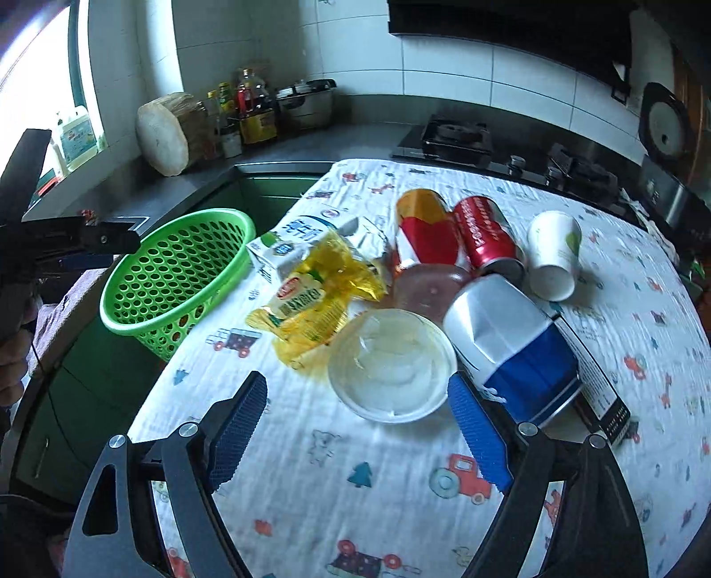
Query: How much larger is the depth of the gas stove located at (453, 138) than that of the surface at (340, 229) (cm)? Use a full sentence.
Result: The depth of the gas stove located at (453, 138) exceeds that of the surface at (340, 229) by 36.1 centimetres.
Query: Quick sanity check: the surface at (176, 246) more than 22 centimetres out from the camera? Write 1 for yes and 0 for no.
Result: 1
Query: Would you say the surface at (158, 122) is behind the surface at (523, 227), depth-wise, from the camera's view? Write 1 for yes and 0 for no.
Result: 1
